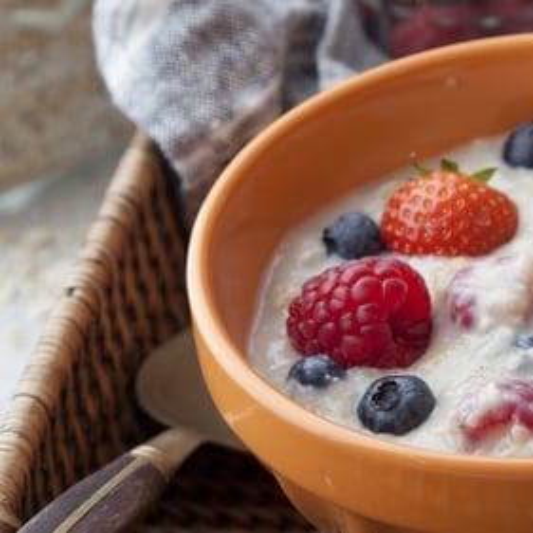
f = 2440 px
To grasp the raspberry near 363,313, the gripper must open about 2.0 cm.
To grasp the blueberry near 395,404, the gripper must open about 1.4 cm.
